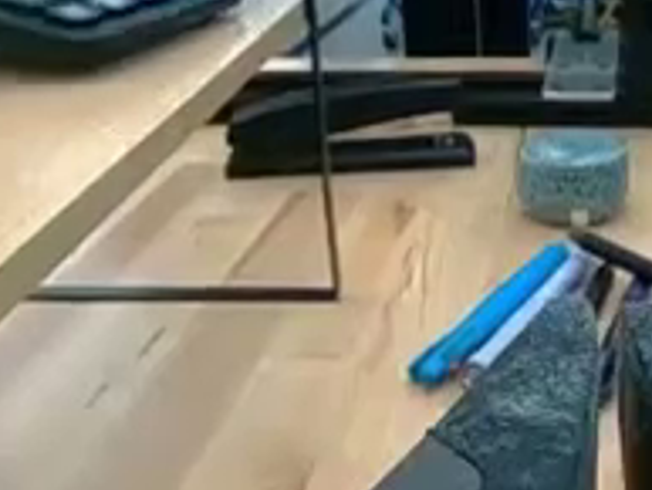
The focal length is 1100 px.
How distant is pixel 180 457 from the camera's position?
0.434 m

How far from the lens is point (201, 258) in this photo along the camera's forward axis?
1.951 feet

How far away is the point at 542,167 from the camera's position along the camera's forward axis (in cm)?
59.0

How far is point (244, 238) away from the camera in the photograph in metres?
0.617

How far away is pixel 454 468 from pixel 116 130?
0.292 m

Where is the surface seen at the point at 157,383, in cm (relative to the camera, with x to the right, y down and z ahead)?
(-6.8, 5.7, 48.6)

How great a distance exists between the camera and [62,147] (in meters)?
0.341

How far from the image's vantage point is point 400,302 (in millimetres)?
526

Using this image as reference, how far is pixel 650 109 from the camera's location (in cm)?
72.1

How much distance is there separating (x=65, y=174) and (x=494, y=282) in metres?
0.269

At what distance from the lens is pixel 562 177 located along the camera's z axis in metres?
0.583

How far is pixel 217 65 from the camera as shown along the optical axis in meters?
0.399

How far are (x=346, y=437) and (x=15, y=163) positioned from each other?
169mm

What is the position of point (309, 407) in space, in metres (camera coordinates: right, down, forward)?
(-0.005, 0.065, 0.455)

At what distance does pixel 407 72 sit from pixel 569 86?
0.134 m

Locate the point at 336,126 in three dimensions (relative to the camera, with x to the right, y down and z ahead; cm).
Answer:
(0.9, -7.9, 73.4)
